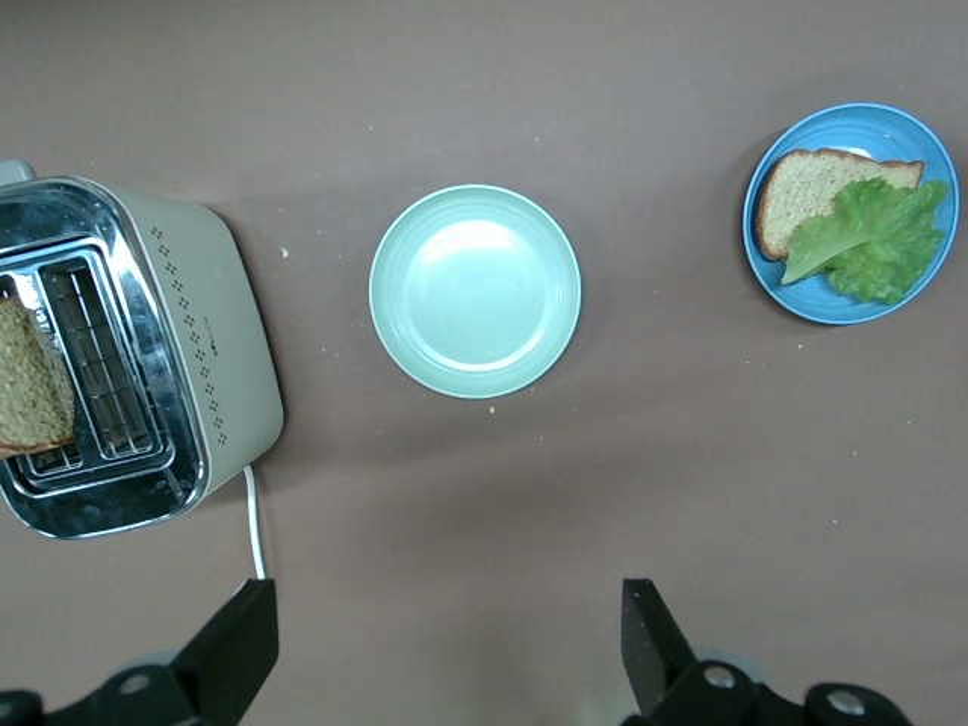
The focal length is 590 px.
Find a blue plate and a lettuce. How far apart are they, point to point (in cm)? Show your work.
Blue plate: pixel (879, 132), depth ≈ 54.1 cm
Lettuce: pixel (871, 248), depth ≈ 52.1 cm
Gap in the image plane ≈ 11.5 cm
Depth gap = 54.1 - 52.1 = 2.0 cm
Distance = sqrt(gap in the image plane^2 + depth gap^2) = sqrt(11.5^2 + 2.0^2) = 11.7 cm
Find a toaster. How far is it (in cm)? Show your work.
Position in the image: (132, 280)
Edge pixels: (141, 194), (141, 525)
Span in the image = 525 - 194 = 331 px
Real span ≈ 24.1 cm
Distance from the camera = focal length * real span / span in the image = 590 * 24.1 / 331 = 43.0 cm
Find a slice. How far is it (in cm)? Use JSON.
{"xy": [802, 188], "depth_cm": 53.7}
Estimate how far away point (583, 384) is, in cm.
58.7
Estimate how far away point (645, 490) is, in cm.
60.5
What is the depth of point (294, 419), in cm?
59.4
